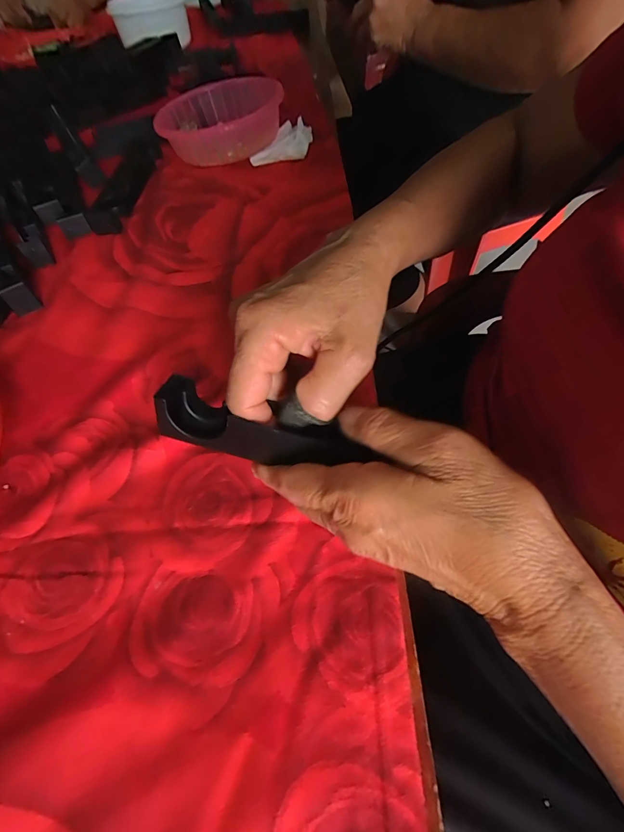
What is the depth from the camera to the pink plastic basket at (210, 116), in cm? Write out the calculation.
Edges: (153, 129), (284, 96)
Real size across the view ≈ 18.1 cm
Size in pixels = √((284 - 153)² + (129 - 96)²) = 135 px
Focal length ≈ 390 px
Distance from the camera = focal length × real size / size in pixels = 390 × 18.1 / 135 = 52.3 cm
